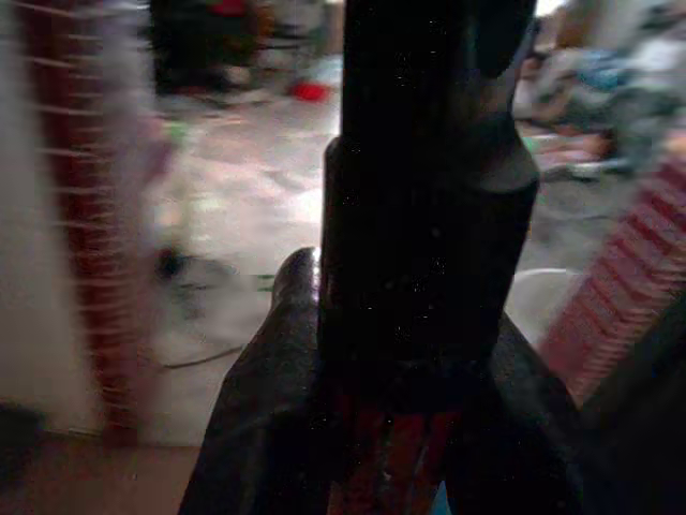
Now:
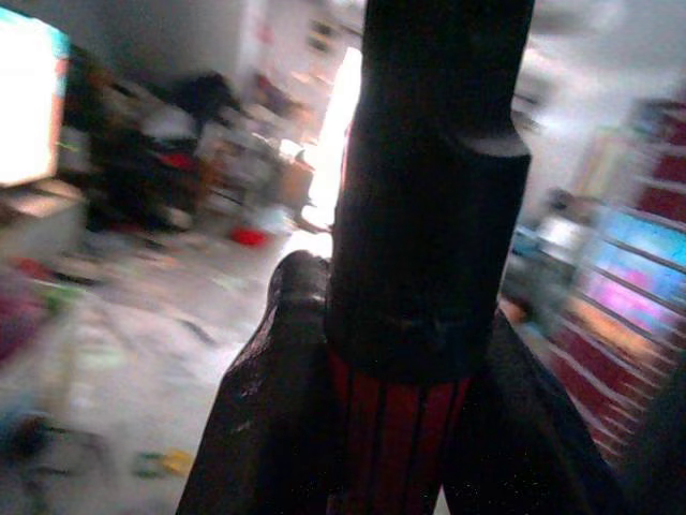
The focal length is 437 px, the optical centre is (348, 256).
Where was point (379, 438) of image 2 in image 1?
on the gripper
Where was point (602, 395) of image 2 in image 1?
out of view
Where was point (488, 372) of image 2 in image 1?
on the gripper
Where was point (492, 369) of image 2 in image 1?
on the gripper
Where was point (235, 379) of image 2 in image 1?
on the gripper
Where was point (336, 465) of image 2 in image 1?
on the gripper
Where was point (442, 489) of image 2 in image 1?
on the gripper
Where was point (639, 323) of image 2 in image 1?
out of view
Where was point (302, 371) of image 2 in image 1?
on the gripper
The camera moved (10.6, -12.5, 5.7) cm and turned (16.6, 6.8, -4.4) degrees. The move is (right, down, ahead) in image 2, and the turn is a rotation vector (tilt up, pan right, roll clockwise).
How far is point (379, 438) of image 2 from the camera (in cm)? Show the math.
Match in image 1: it moves with the camera, so can't triangulate
Depth ≈ 6.2 cm
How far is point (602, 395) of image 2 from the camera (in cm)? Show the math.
Match in image 1: out of view, so can't triangulate
Depth ≈ 62.8 cm
